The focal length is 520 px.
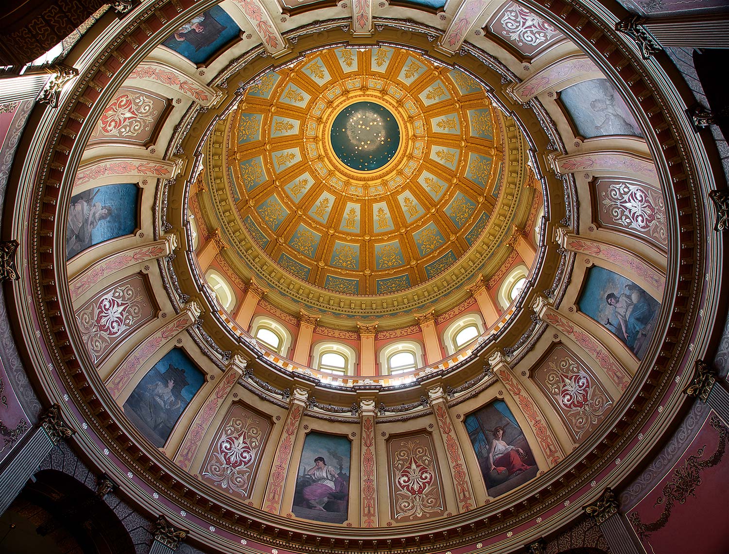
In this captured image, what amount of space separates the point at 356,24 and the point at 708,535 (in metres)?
17.1

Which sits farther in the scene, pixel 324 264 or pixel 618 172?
pixel 324 264

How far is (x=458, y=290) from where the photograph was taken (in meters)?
28.3

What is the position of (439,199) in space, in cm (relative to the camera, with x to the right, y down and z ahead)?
(471, -490, 3288)

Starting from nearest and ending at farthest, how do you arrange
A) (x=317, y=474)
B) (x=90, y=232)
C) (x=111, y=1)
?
1. (x=111, y=1)
2. (x=90, y=232)
3. (x=317, y=474)

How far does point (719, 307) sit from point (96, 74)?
1638 cm

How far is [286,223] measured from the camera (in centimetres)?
3216

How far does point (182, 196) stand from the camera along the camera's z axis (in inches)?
816

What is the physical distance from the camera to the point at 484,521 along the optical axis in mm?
17266

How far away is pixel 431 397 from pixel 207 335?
31.6 ft

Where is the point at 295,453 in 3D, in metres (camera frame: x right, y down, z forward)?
(-2.78, 7.06, 21.00)

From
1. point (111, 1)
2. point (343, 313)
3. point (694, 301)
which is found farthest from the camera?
point (343, 313)

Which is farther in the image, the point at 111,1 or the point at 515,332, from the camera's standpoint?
the point at 515,332

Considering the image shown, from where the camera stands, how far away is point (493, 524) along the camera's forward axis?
1717 cm

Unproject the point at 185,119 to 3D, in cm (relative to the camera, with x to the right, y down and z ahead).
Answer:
(-635, -561, 1862)

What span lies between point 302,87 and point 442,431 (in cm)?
2117

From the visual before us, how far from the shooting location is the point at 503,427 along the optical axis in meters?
20.6

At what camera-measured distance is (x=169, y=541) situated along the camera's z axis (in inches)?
592

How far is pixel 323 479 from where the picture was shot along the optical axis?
67.3 feet

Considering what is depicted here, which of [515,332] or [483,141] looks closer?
[515,332]

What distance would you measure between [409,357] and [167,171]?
47.1 feet

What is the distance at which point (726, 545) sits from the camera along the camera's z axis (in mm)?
11727

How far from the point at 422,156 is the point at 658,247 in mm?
19233
